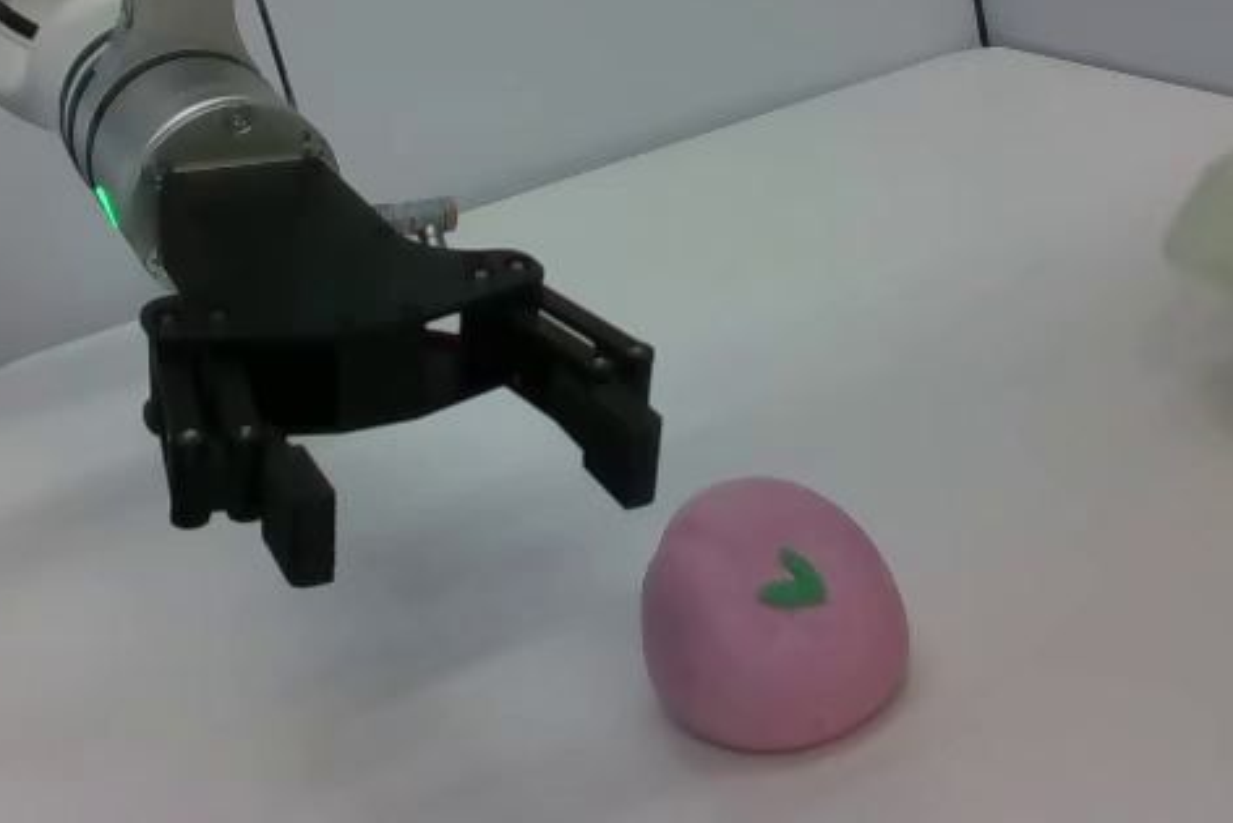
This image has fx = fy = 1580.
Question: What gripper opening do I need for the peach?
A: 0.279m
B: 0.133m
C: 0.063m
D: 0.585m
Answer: C

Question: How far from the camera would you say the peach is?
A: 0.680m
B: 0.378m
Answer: B

